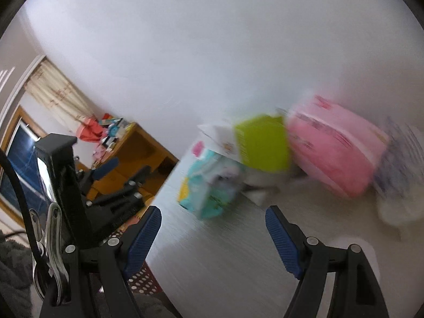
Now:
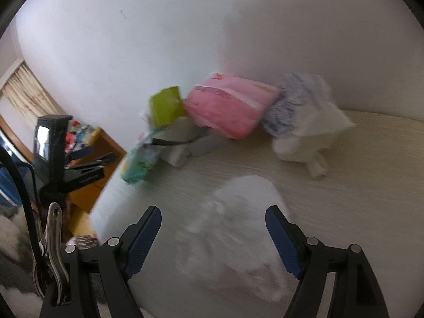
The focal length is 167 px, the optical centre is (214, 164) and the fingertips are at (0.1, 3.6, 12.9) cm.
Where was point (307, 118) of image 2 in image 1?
[422, 200]
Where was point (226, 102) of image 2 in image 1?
[347, 153]
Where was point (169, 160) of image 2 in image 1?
[249, 195]
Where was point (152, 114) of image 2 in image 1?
[237, 144]
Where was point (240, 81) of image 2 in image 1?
[352, 118]
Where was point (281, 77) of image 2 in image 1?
[384, 115]
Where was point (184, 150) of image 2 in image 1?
[271, 188]
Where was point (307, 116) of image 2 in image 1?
[422, 198]
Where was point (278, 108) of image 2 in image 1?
[389, 164]
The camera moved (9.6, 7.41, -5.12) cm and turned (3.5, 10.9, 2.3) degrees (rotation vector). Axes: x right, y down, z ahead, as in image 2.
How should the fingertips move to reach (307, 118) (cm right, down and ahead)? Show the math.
Match in image 1: (422, 200)
Lens distortion: too large to triangulate
Estimated depth ~ 13.4 cm
Right of the camera ~ 8.6 cm
Down from the camera ~ -4.3 cm
From the fingertips = (right, down, depth) - fingertips = (8.6, -4.3, 13.4) - (0.1, 3.6, 12.9) = (8.5, -7.9, 0.5) cm
Between the fingers? no
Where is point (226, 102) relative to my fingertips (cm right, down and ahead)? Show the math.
Match in image 1: (347, 153)
Lens distortion: too large to triangulate
Estimated depth ~ 20.9 cm
Right of the camera ~ 1.6 cm
Down from the camera ~ -8.1 cm
From the fingertips = (right, down, depth) - fingertips = (1.6, -8.1, 20.9) - (0.1, 3.6, 12.9) = (1.5, -11.7, 8.0) cm
Between the fingers? no
